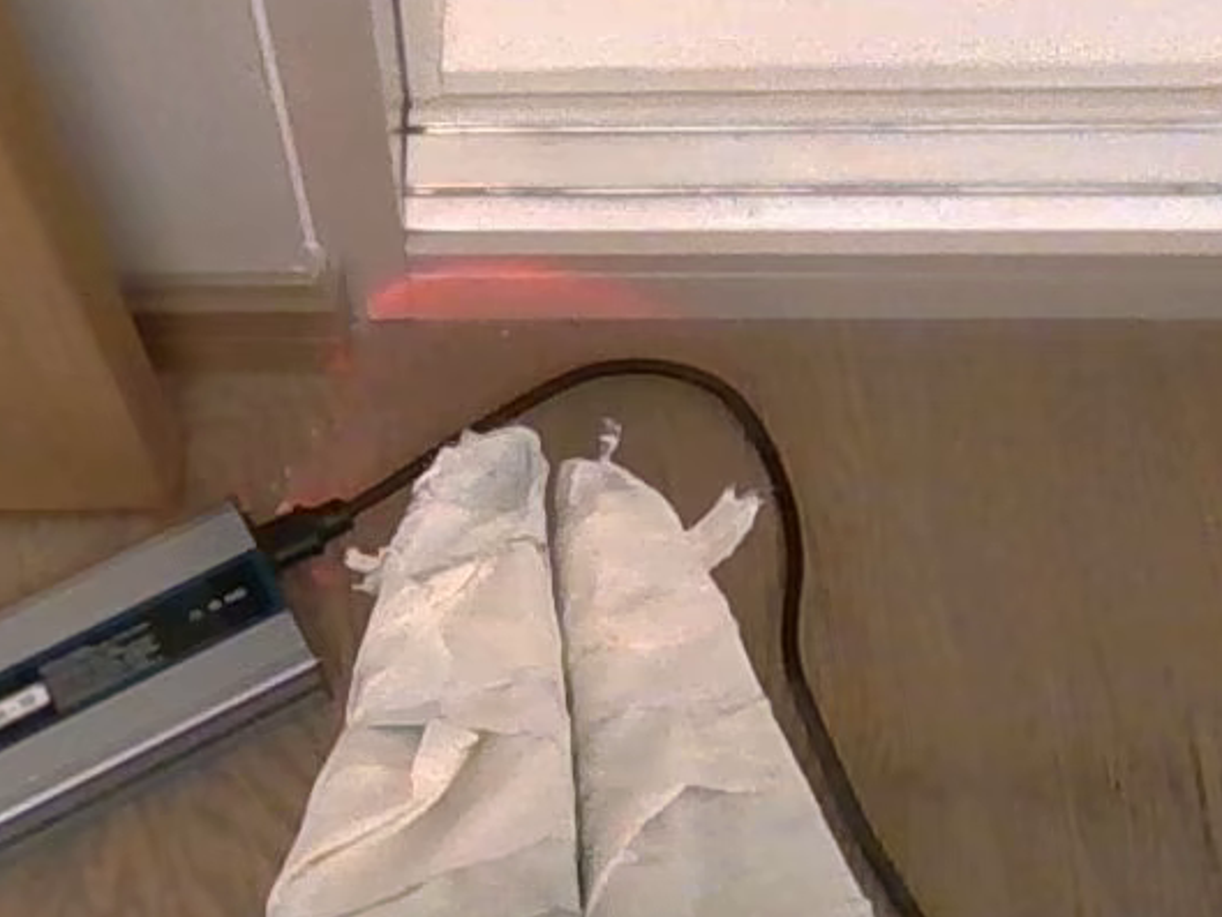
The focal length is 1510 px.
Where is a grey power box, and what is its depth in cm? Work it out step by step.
Pixel: (144, 657)
Endpoints: (28, 600), (120, 791)
Apparent span = sqrt((120 - 28)^2 + (791 - 600)^2) = 212 px
True span: about 10.3 cm
Depth = focal length * true span / apparent span = 1510 * 10.3 / 212 = 73.4 cm
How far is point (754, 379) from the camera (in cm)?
79.6
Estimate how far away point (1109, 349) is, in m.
0.789
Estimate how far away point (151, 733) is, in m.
0.693
